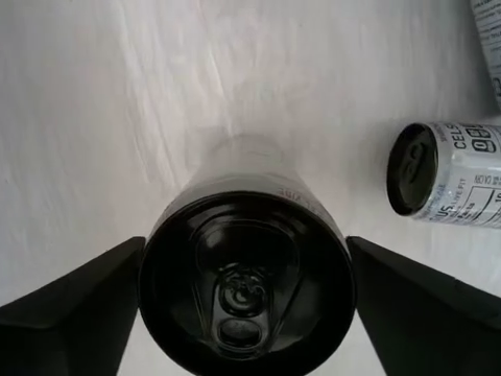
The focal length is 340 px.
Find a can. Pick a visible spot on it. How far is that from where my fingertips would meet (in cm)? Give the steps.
Where the fingertips would meet: at (242, 250), depth: about 11.0 cm
Can: at (463, 171), depth: about 16.0 cm
Forward = object depth - fingertip depth = 16.0 - 11.0 = 5.0 cm
Right of the fingertips: about 11.1 cm
Down from the fingertips: about -2.8 cm
Distance = sqrt(forward^2 + right^2 + down^2) = sqrt(5.0^2 + 11.1^2 + (-2.8)^2) = 12.5 cm
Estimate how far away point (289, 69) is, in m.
0.209
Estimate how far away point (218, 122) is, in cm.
22.0
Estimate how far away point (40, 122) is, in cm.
23.3
